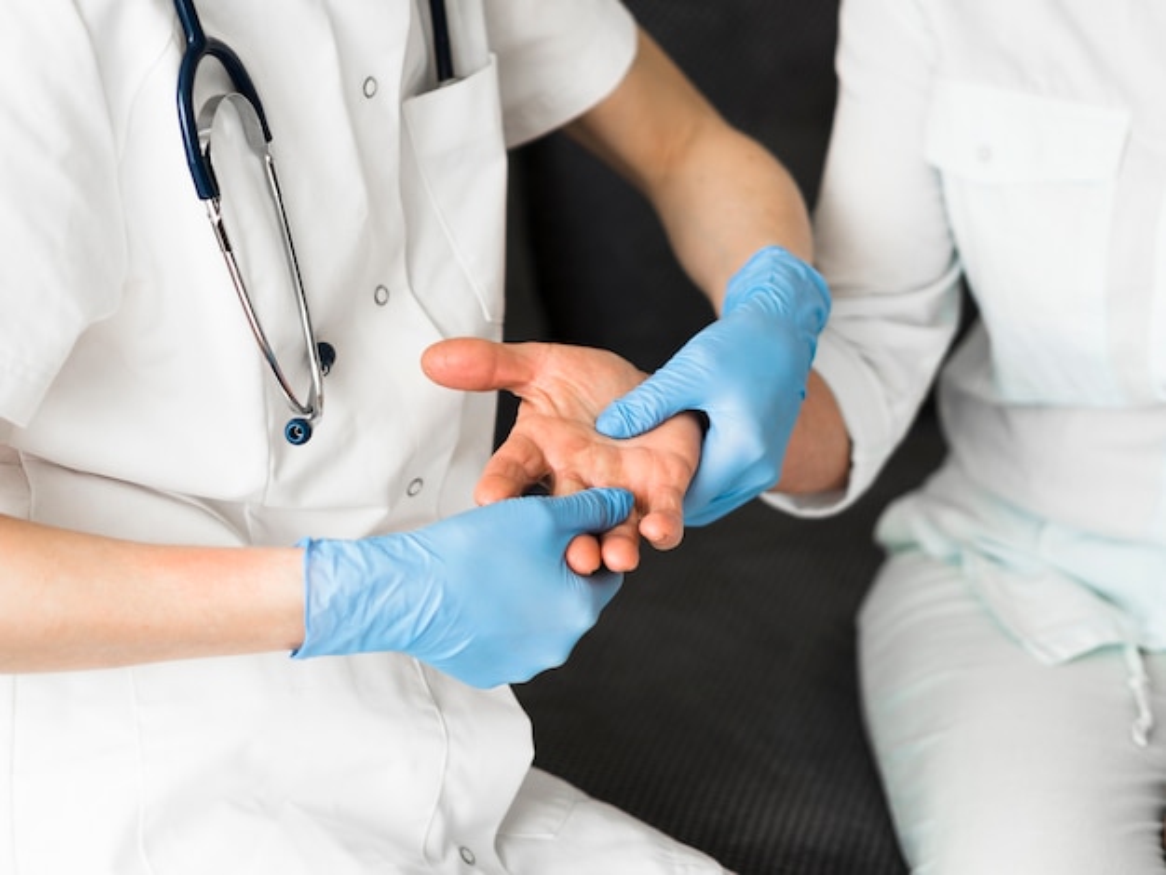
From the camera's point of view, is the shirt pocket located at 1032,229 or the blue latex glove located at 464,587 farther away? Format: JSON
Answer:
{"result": "shirt pocket"}
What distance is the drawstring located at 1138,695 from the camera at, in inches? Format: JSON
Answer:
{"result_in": 50.7}
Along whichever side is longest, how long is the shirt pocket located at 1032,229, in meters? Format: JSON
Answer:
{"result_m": 0.175}
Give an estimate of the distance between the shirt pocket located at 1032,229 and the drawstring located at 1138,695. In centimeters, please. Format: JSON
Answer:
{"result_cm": 26.3}
